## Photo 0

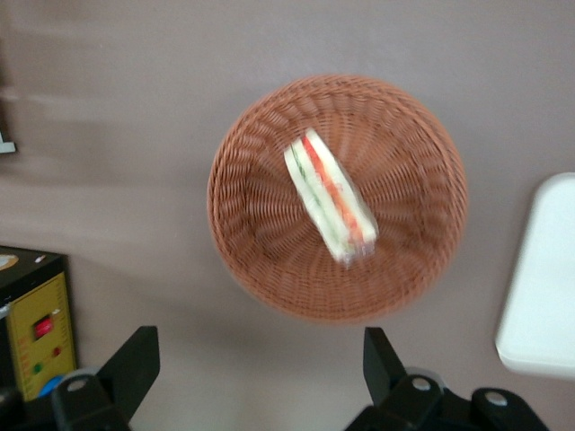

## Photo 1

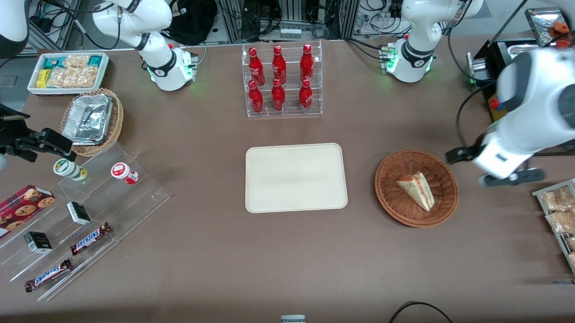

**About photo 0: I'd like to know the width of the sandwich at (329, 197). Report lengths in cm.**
5.5 cm

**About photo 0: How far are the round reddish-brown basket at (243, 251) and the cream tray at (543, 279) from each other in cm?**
38.9 cm

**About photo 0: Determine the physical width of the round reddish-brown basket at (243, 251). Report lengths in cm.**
29.0 cm

